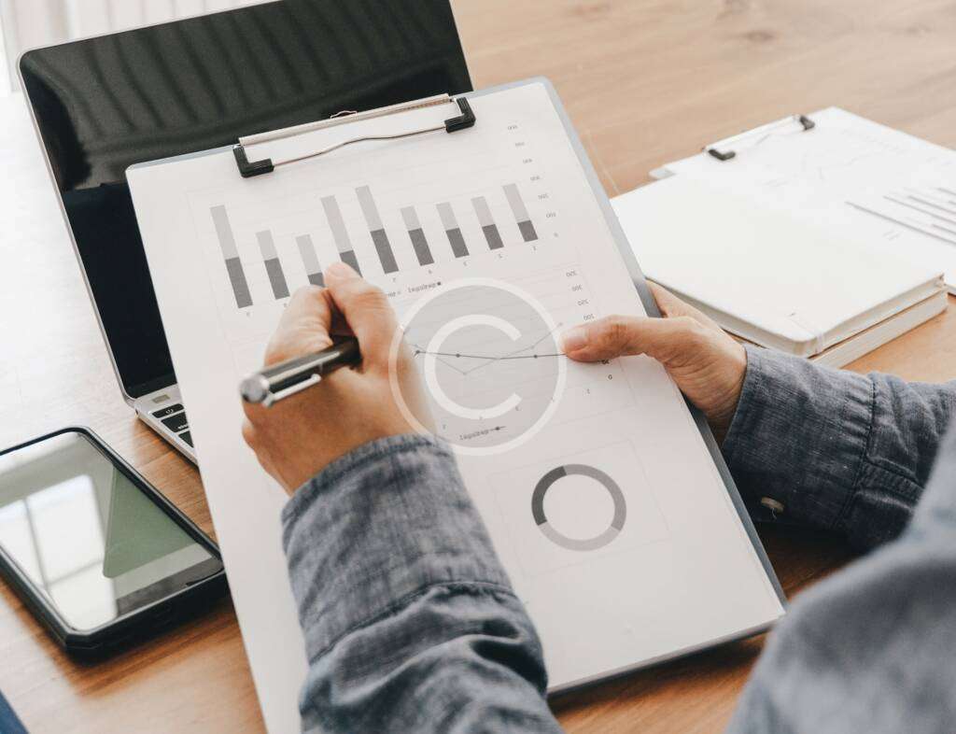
In the real scene, the pen located at [299, 373] and the shirt cuff located at [382, 536] are separated by 8.1 centimetres, point to point.
The shirt cuff located at [382, 536] sits 59.5 centimetres from the camera.
The depth of the pen is 60.9 centimetres.
The silver clipboard clip located at [344, 119] sits 74.7 centimetres from the camera.
The z-distance from the camera to point [583, 363] is 70.8 centimetres.
The segment joining point [49, 523] and the silver clipboard clip located at [344, 119] has a length of 26.1 centimetres.
Of point [49, 523] and point [599, 123], the one farther from the camera is point [599, 123].
